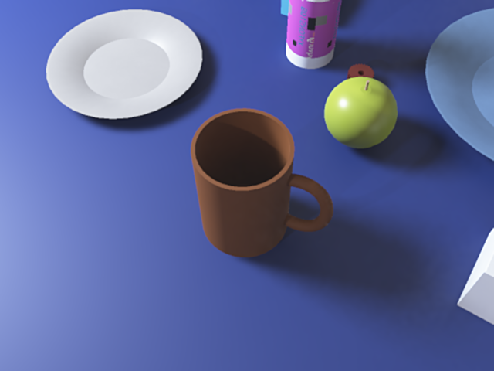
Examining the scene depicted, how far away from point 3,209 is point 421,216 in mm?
372

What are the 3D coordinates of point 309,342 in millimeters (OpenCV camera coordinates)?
(48, 120, 414)

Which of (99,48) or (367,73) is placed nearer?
(367,73)

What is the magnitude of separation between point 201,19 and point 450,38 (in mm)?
275

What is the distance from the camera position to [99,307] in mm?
433

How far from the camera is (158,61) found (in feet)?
1.911

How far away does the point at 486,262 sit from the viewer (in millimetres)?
390

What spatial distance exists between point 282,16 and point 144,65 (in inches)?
6.77

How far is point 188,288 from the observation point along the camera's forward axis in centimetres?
44.0

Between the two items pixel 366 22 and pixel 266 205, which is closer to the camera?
pixel 266 205

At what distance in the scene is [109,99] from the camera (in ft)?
1.806

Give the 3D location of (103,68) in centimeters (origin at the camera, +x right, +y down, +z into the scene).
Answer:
(-15.4, -12.5, 57.8)

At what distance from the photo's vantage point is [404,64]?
58.0cm

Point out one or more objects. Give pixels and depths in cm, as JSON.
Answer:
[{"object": "mug", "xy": [247, 162], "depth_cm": 46.5}]

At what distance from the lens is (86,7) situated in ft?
2.103

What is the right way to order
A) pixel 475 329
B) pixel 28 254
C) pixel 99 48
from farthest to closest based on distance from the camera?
1. pixel 99 48
2. pixel 28 254
3. pixel 475 329

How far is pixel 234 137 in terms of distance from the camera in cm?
43.5

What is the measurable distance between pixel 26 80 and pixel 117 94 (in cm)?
10.5
